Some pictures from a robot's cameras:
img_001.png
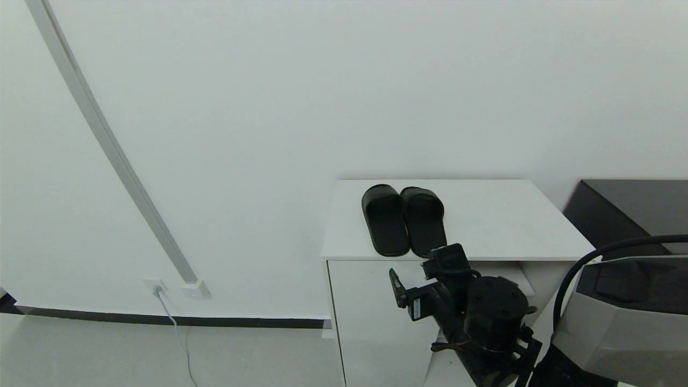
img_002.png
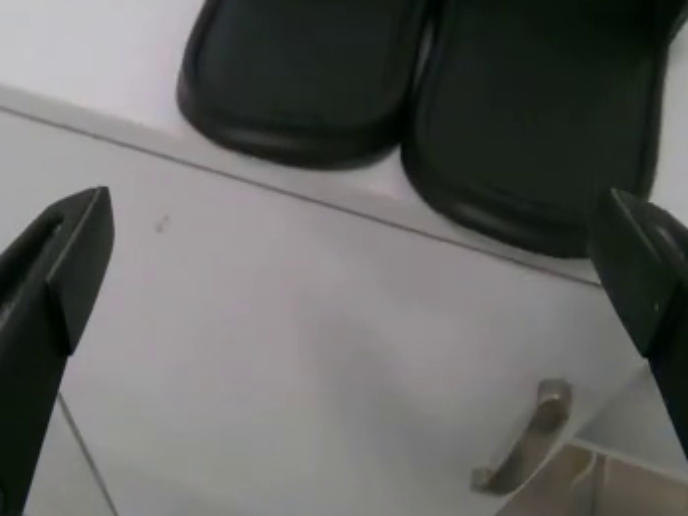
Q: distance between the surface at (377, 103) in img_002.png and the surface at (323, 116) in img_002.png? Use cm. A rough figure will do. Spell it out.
Two centimetres
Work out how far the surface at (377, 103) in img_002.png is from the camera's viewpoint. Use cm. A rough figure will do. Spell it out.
Twenty-four centimetres
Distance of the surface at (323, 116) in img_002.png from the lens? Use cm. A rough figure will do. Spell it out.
Twenty-four centimetres
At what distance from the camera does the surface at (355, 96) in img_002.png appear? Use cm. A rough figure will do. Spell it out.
Twenty-five centimetres
